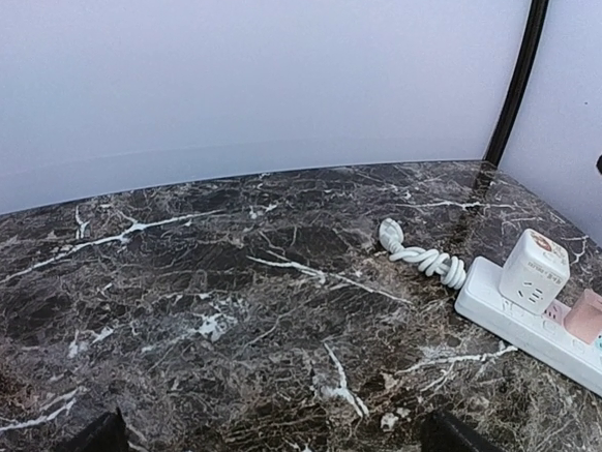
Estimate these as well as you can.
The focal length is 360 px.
If this image were rotated 180 degrees, which side of the power strip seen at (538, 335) would the gripper be on, right or left? Answer: Right.
Should a stitched panorama frame go on the right or left edge to reveal more space on the side of the gripper opposite the power strip? Answer: Left.
